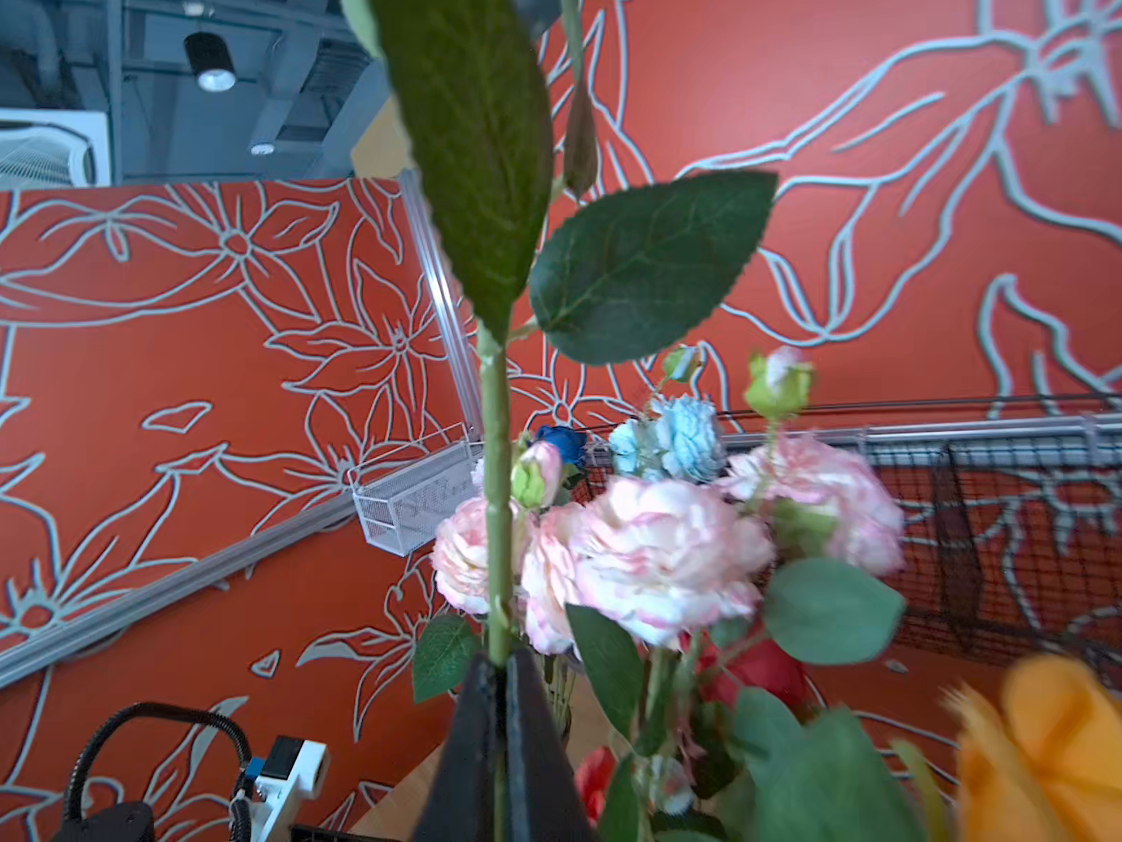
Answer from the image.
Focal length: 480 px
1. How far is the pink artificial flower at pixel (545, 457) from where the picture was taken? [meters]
0.242 meters
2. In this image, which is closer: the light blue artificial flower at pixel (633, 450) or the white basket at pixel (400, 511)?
the light blue artificial flower
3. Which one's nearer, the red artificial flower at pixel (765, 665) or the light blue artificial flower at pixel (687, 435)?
the red artificial flower
